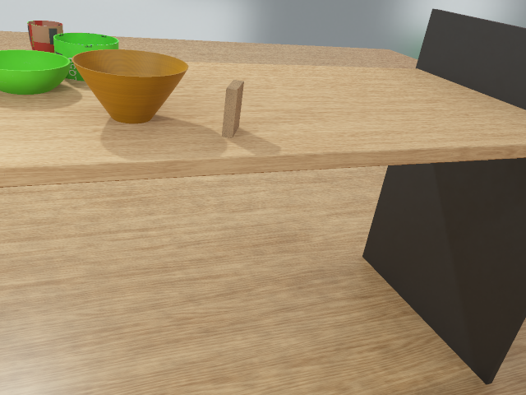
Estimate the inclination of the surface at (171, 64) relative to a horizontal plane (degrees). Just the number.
61
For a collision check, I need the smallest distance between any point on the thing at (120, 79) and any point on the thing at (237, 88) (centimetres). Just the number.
7.2
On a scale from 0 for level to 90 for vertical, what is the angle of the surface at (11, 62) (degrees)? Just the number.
61
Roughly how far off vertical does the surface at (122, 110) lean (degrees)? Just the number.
34
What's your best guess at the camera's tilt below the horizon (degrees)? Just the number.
27
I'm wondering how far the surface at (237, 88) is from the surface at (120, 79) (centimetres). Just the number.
17.6
